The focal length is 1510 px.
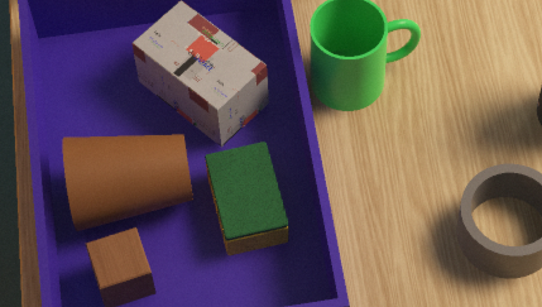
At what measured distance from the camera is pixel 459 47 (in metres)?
1.515

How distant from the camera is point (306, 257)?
140.1cm

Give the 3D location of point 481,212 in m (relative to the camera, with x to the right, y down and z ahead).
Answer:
(0.199, 0.056, 1.421)

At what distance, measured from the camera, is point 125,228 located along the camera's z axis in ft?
4.664

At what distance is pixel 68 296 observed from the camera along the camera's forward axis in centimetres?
138.9

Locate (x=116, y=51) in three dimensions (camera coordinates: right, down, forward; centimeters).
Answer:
(-15.4, -10.3, 152.1)

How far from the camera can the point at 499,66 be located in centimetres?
150.2

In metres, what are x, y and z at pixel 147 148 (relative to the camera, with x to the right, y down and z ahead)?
(-0.112, -0.005, 1.374)

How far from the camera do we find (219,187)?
1397mm

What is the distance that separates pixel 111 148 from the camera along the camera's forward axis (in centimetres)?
137.1

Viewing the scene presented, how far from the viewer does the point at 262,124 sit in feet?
4.833

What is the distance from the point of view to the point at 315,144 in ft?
4.518
